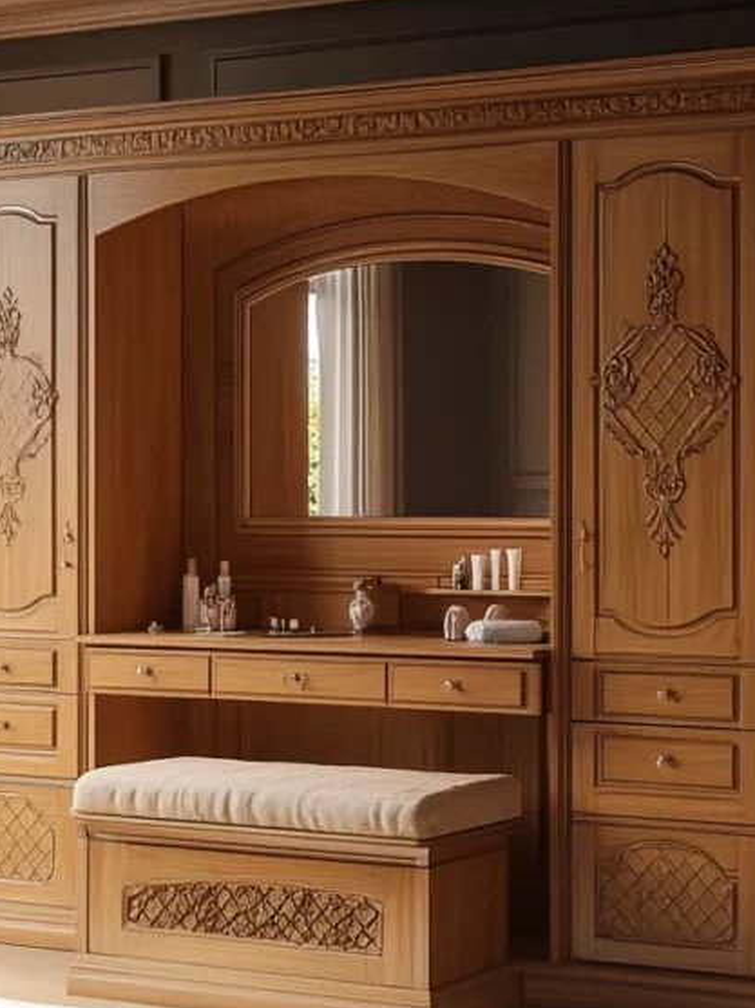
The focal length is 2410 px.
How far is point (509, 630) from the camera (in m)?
6.34
